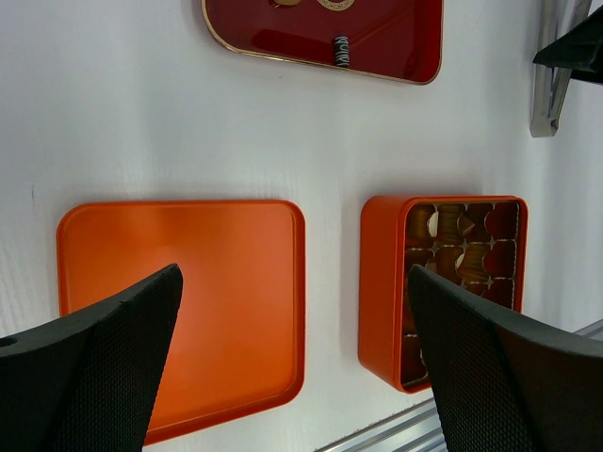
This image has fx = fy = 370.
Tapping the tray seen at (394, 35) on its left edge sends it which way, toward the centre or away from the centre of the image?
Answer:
Away from the centre
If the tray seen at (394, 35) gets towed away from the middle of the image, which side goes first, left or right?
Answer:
Right
